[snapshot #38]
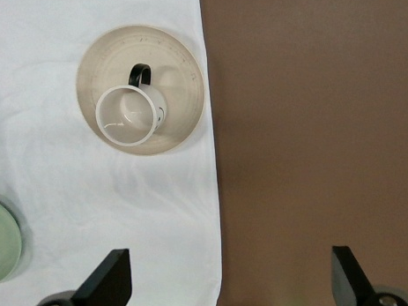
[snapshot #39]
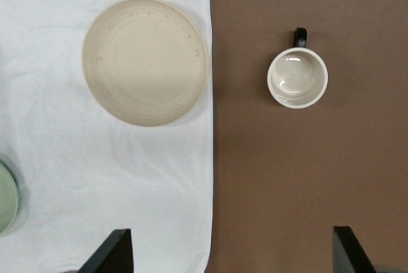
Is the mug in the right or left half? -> Right
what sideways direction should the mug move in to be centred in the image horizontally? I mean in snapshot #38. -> Right
